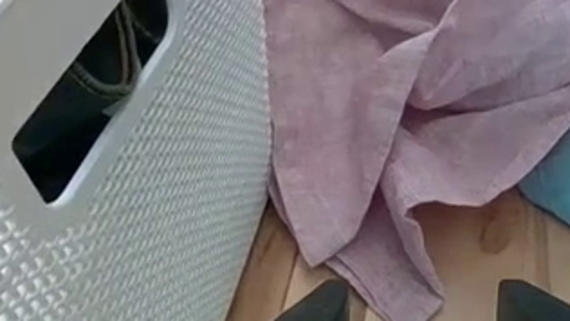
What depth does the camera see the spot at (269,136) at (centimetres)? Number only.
33.9
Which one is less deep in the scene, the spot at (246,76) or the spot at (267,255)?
spot at (246,76)
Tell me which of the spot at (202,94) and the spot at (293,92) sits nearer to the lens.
spot at (202,94)
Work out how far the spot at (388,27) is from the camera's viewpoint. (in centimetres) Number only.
37.7
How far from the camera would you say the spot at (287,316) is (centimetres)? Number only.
8.7
